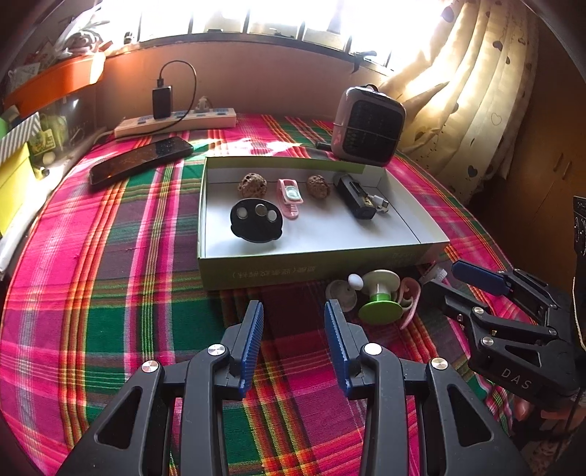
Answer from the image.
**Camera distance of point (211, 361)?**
roughly 2.8 in

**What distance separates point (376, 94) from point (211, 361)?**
roughly 15.2 in

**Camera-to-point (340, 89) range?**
roughly 19.7 in

